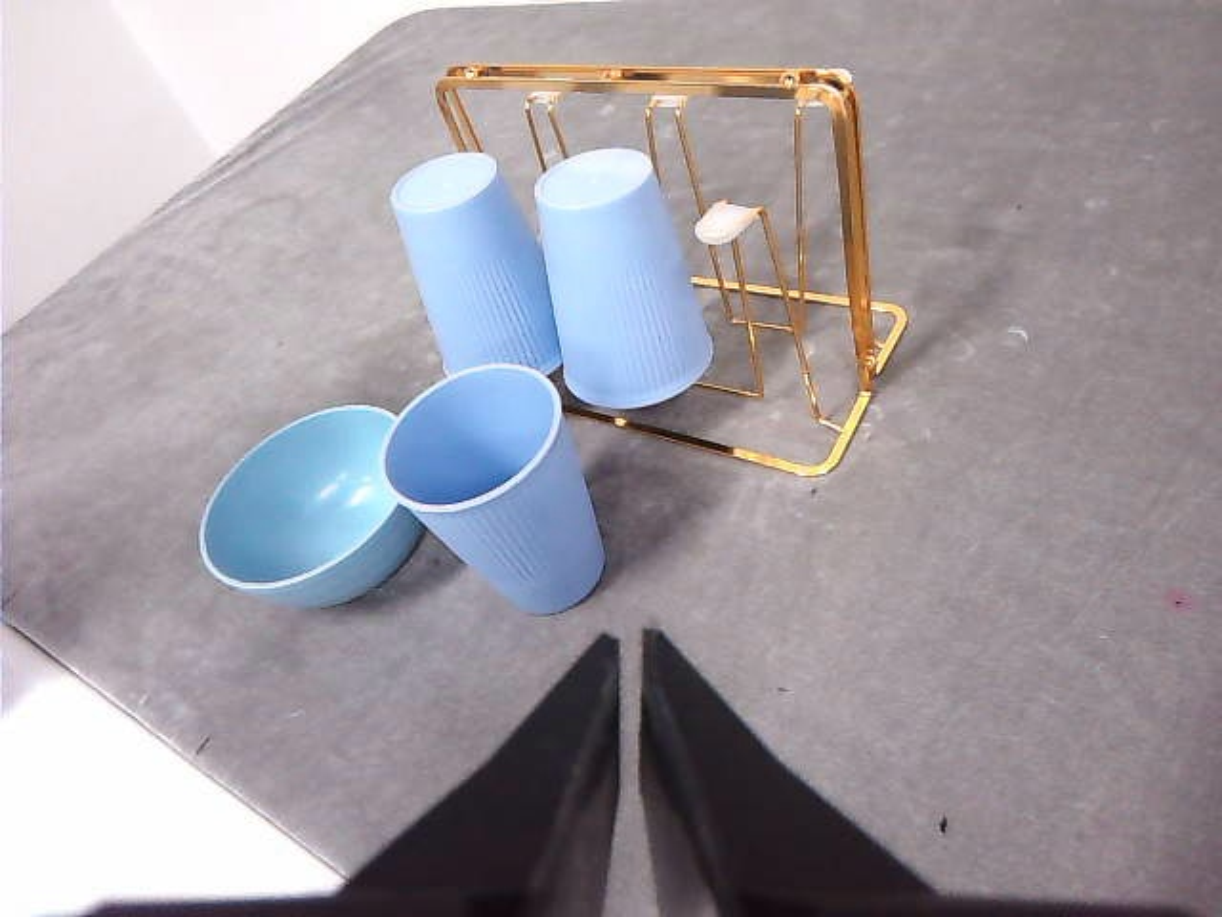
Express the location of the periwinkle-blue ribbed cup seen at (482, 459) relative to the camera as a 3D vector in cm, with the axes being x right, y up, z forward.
(-6.8, -0.2, 40.5)
